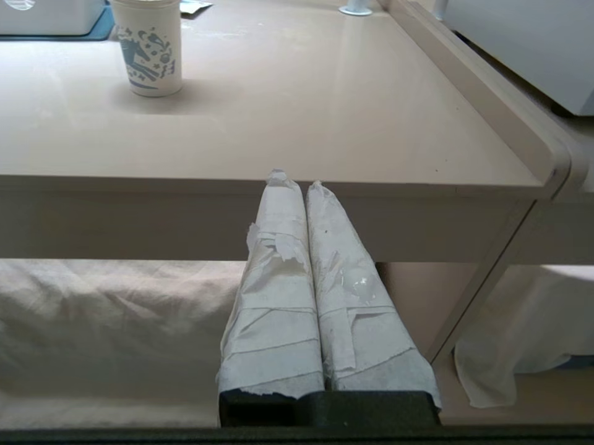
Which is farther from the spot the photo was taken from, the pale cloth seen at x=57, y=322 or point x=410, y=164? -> Looks like the pale cloth seen at x=57, y=322.
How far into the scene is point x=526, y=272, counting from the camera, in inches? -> The depth is 26.0 in.
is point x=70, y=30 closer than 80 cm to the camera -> Yes
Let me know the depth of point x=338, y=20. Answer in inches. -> 25.8 in.
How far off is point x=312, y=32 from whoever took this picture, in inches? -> Roughly 23.6 in.
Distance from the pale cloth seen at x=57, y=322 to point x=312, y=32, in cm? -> About 59.2 cm apart.
